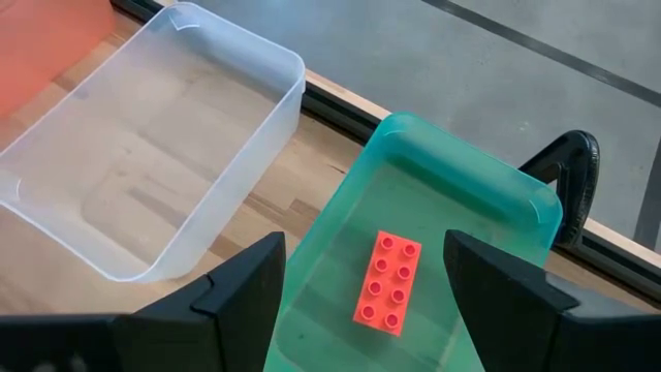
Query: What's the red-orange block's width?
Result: approx. 31 mm
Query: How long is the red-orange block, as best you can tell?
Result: approx. 62 mm
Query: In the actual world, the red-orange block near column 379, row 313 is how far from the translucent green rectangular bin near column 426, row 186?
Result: approx. 111 mm
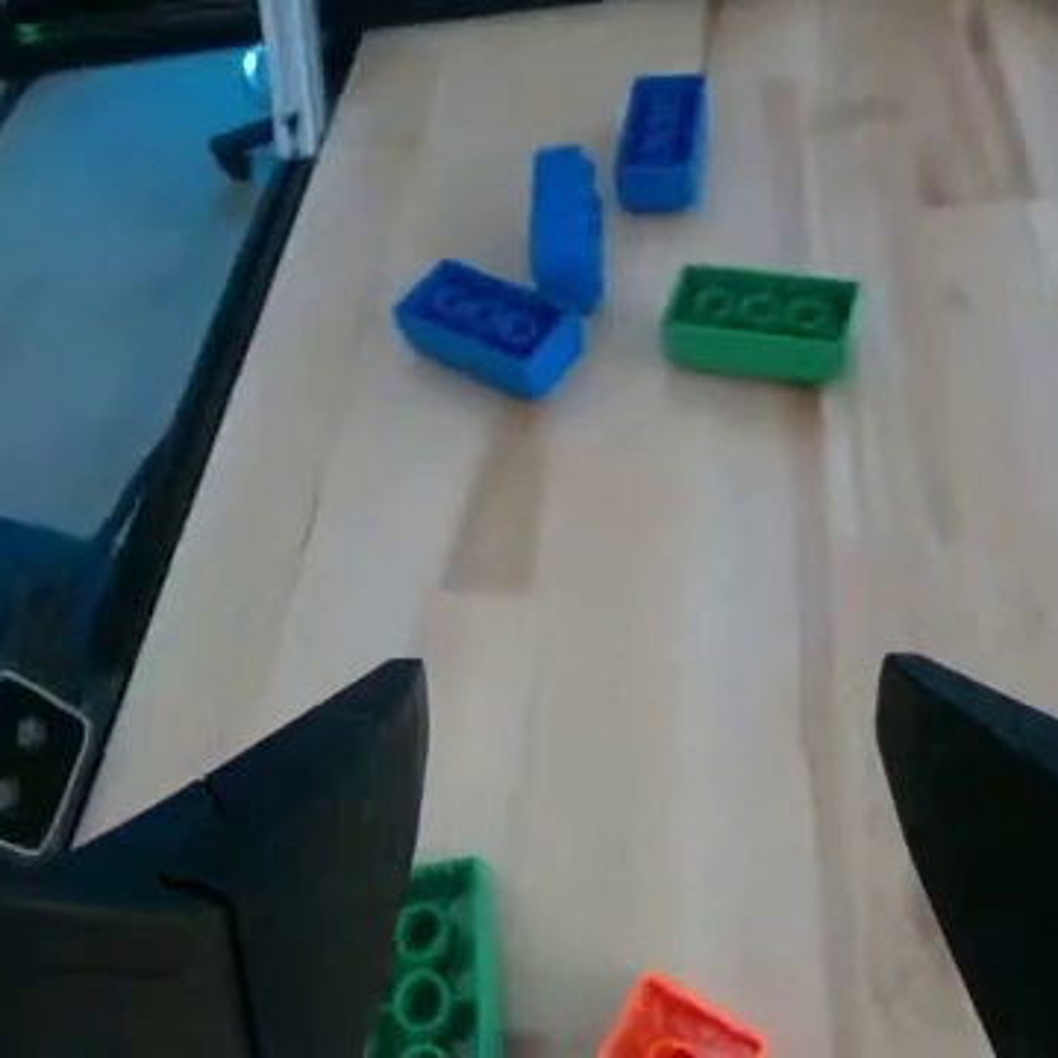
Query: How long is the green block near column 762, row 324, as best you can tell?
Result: approx. 66 mm
